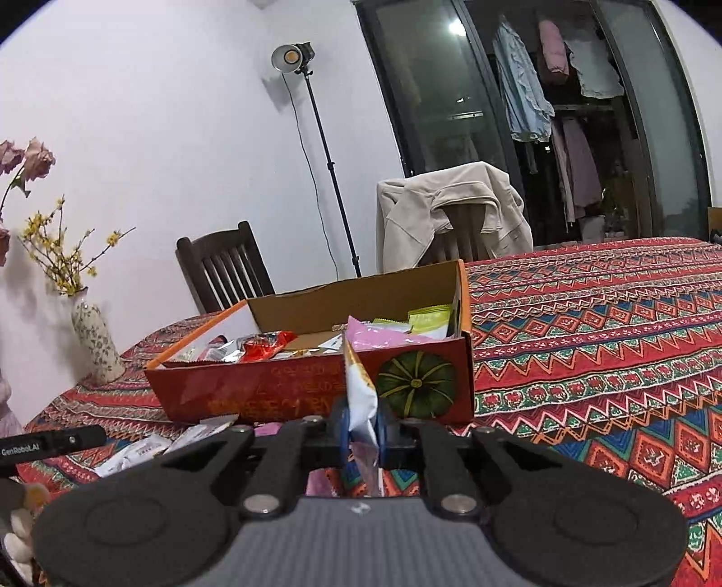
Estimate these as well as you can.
Query: Where along the depth axis is the spot at pixel x=209, y=121, counting from the camera? (Unit: feet)
Result: 3.5 ft
Query: Please tell me the depth of the spot at pixel x=250, y=172 as seen from the camera. (Unit: feet)
Result: 4.3 ft
Query: Depth comparison between the spot at pixel x=486, y=297 and the spot at pixel x=284, y=59: which is farther?
Result: the spot at pixel x=284, y=59
Query: Work out how far the spot at pixel x=202, y=108 is from the spot at pixel x=284, y=59. (Unit: feet)
Result: 2.4 ft
Query: Measure how far the spot at pixel x=250, y=172 and the spot at pixel x=486, y=297 are from each other. (Unit: feet)
Result: 4.1 ft
Query: i need the depth for the spot at pixel x=202, y=108
(Unit: feet)
Result: 3.3 ft
Query: the depth at the spot at pixel x=556, y=178? (Unit: feet)
Result: 8.3 ft
